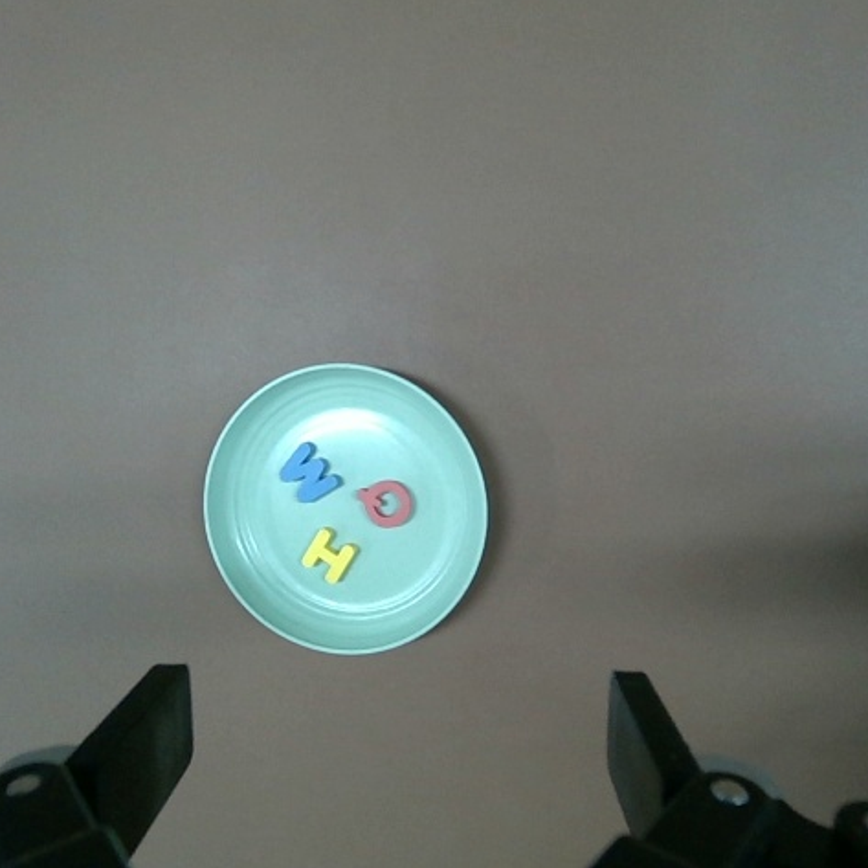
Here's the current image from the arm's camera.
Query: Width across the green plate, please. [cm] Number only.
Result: 20.0
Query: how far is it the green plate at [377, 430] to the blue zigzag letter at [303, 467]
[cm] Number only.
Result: 5.9
